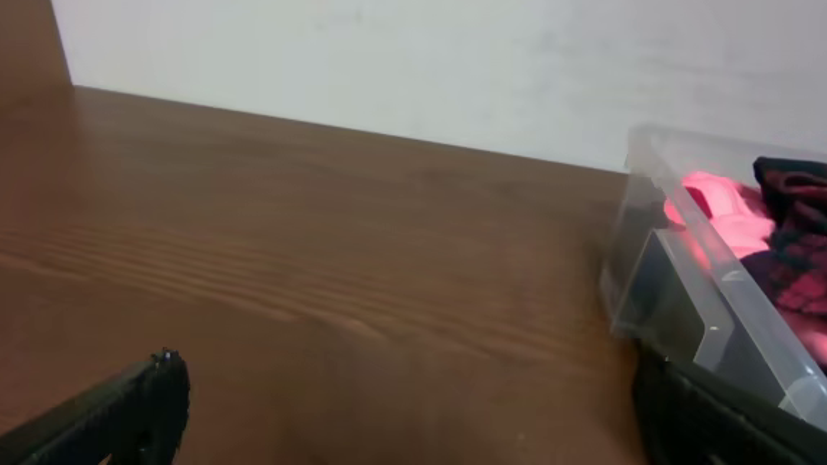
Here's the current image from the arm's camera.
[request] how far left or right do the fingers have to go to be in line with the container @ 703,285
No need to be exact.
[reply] right 14 centimeters
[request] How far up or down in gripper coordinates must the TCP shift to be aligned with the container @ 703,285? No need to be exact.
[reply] down 5 centimeters
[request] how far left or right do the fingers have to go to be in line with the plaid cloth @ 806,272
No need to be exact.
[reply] right 21 centimeters
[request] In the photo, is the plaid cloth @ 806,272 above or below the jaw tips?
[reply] above
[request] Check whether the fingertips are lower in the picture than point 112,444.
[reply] no
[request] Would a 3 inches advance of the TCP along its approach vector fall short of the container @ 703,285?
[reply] yes
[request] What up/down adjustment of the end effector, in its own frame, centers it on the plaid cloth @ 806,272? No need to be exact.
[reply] down 6 centimeters
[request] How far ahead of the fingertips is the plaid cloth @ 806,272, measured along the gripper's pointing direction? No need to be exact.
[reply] 13 centimeters
